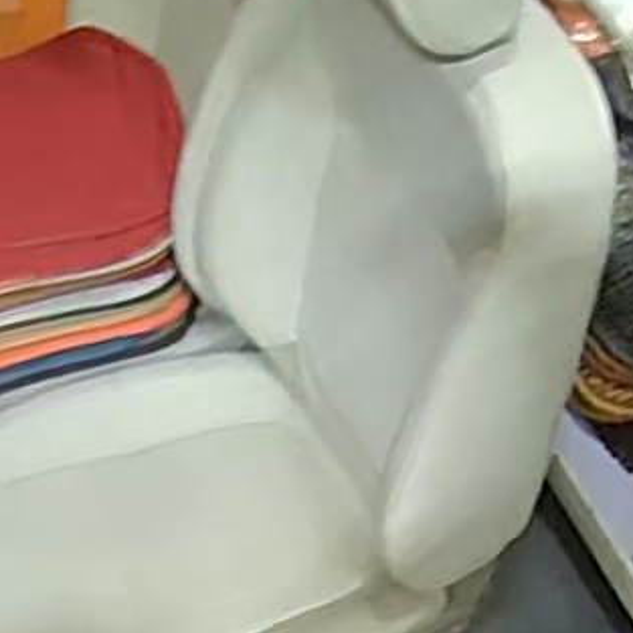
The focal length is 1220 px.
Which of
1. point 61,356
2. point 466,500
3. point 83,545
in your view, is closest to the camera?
point 466,500

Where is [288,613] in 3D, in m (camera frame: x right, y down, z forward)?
(-0.030, 0.327, 1.342)

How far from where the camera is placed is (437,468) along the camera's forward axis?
1.117 meters

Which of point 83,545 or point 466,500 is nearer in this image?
point 466,500

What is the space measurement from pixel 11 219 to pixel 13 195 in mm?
34

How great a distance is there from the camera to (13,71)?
166.1cm

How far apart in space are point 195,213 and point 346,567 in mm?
447

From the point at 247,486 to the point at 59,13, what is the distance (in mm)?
804

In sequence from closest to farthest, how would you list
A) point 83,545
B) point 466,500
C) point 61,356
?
point 466,500
point 83,545
point 61,356

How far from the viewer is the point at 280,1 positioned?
1.290 m

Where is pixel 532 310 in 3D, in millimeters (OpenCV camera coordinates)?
(188, -5, 1045)

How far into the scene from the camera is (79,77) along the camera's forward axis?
168.2 centimetres

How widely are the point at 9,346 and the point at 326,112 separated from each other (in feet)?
1.765

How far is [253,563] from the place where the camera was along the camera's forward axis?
4.435 ft

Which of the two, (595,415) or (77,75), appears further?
(77,75)

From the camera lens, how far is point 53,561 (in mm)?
1307

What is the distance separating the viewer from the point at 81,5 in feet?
5.680

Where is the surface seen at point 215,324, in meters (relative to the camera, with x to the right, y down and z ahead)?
(-0.133, 0.011, 1.622)

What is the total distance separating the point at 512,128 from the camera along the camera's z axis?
1.008 meters

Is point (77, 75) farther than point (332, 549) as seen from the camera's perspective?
Yes

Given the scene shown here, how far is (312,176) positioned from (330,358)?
21.7 cm

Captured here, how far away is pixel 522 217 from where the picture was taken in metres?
1.000

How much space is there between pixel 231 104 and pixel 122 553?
0.509 meters
